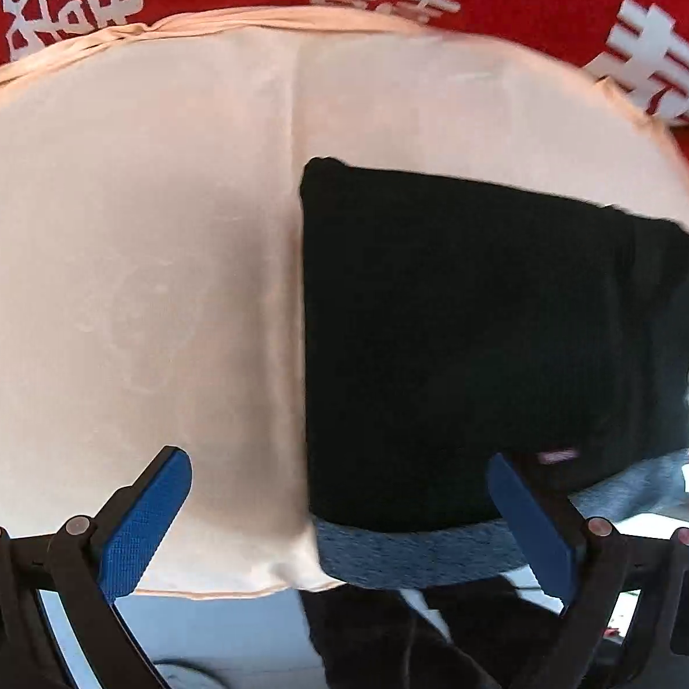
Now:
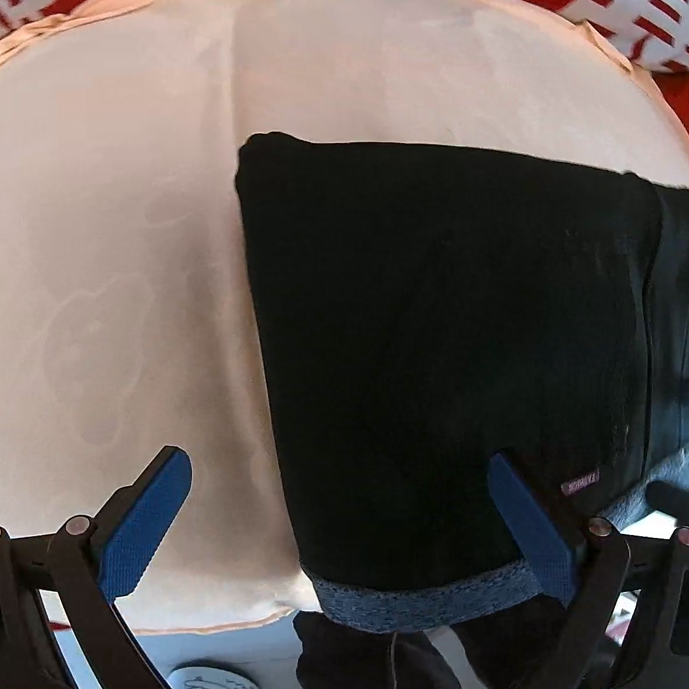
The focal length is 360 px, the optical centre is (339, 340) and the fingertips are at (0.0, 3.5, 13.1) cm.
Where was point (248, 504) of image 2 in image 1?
[268, 461]
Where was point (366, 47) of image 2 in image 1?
[407, 92]
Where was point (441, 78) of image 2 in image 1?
[468, 123]
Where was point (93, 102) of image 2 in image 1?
[171, 107]
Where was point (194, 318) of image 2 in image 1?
[247, 295]
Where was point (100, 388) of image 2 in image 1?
[158, 339]
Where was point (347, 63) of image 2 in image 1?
[390, 104]
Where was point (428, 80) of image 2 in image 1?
[456, 124]
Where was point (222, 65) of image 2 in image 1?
[285, 94]
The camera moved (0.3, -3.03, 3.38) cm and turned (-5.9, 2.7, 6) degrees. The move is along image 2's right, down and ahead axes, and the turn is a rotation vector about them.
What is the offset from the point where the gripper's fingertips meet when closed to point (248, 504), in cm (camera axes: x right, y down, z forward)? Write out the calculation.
Same point in image 1: (268, 461)
Lens distortion: too large to triangulate
Estimated depth ≈ 16.2 cm
Right of the camera ≈ -4.6 cm
Down from the camera ≈ 8.2 cm
From the fingertips = (right, down, depth) − fingertips = (-4.6, 8.2, 16.2) − (0.0, 3.5, 13.1) = (-4.6, 4.7, 3.1) cm
Between the fingers? no
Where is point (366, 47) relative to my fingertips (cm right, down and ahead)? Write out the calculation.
Same point in image 1: (407, 92)
Lens distortion: too large to triangulate
Estimated depth ≈ 19.4 cm
Right of the camera ≈ 1.9 cm
Down from the camera ≈ -21.1 cm
From the fingertips = (right, down, depth) − fingertips = (1.9, -21.1, 19.4) − (0.0, 3.5, 13.1) = (1.9, -24.6, 6.3) cm
Between the fingers? no
